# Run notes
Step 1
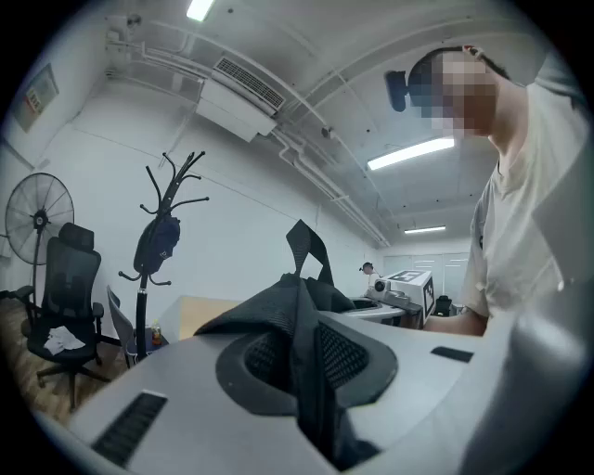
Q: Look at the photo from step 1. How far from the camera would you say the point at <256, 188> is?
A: approx. 1.92 metres
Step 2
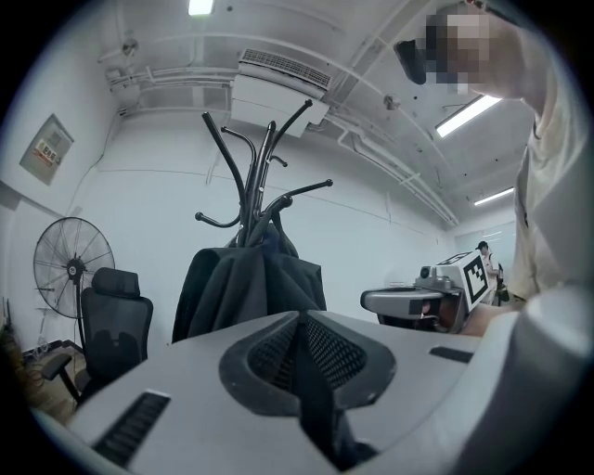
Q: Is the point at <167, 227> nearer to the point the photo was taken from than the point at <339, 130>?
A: yes
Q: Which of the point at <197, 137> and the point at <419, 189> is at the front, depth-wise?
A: the point at <197, 137>
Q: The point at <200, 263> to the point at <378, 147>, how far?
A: approx. 2.06 metres
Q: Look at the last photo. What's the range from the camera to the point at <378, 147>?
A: approx. 1.43 metres
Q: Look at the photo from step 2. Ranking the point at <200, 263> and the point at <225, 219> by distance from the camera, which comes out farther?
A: the point at <225, 219>
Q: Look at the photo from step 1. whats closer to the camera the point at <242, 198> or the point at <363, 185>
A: the point at <242, 198>
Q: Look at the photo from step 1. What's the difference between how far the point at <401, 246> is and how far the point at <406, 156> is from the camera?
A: approx. 3.17 metres
